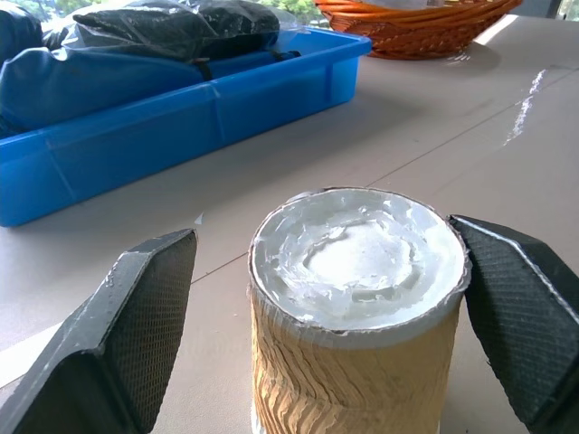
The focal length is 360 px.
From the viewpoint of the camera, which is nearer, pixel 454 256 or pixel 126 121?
pixel 454 256

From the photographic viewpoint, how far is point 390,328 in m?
0.070

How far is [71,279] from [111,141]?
0.102 meters

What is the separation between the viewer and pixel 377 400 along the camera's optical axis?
0.079 m

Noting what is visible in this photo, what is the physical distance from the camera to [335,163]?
0.295 metres

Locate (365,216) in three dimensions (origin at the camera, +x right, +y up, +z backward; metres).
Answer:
(0.021, 0.001, -0.101)

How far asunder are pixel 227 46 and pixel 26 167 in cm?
19.5

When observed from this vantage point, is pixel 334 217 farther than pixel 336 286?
Yes

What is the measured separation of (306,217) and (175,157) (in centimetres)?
22.4

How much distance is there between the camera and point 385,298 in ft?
0.251

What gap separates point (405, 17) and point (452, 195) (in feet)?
0.931

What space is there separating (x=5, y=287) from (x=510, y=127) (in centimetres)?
40.3

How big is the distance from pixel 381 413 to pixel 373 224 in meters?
0.046

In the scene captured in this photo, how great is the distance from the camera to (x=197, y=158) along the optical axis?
0.318 metres

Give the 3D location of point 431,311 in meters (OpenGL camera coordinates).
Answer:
(0.029, -0.019, -0.072)

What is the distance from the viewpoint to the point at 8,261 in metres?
0.226

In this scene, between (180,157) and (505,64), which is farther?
(505,64)

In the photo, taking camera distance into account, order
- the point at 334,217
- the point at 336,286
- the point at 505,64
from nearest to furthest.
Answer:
the point at 336,286 < the point at 334,217 < the point at 505,64

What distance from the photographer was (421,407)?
0.087 m

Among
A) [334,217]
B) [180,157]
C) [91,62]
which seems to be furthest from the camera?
[180,157]

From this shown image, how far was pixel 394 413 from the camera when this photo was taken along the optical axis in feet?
0.272

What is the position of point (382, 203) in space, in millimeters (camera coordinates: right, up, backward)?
(26, 4, -103)

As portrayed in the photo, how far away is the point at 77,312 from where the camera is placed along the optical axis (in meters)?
0.064
